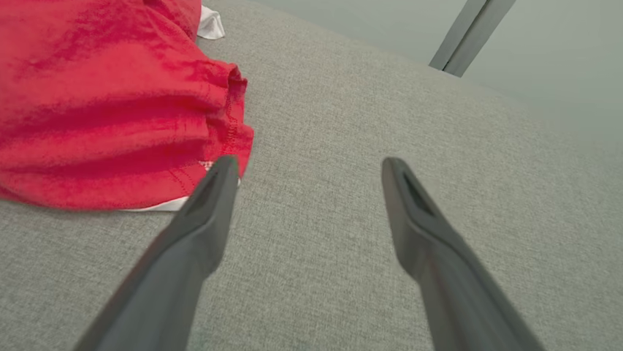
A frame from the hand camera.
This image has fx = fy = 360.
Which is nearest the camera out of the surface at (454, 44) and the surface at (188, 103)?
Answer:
surface at (188, 103)
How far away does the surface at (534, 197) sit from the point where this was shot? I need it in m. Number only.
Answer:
0.298
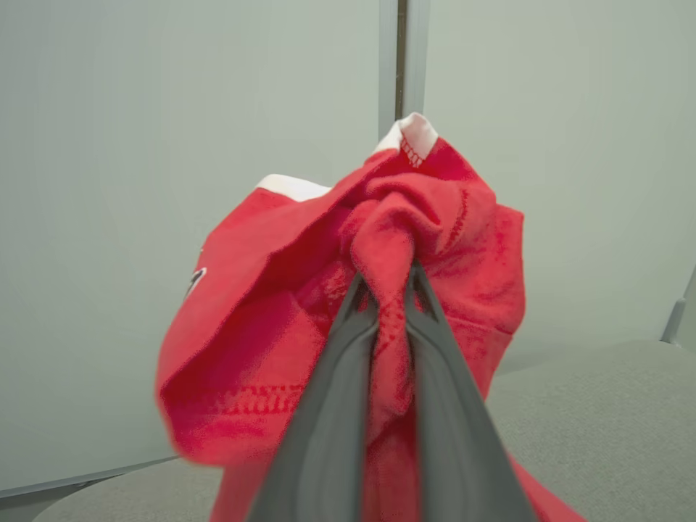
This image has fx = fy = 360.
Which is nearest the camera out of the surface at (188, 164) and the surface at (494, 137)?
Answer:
surface at (188, 164)
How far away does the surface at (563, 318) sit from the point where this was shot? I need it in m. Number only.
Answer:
0.913
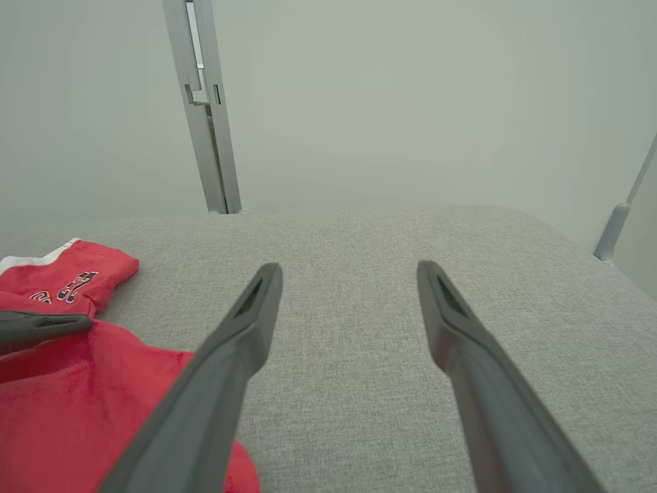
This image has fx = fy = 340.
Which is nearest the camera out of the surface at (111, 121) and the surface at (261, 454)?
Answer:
surface at (261, 454)
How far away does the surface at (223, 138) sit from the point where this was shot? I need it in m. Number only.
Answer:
0.701
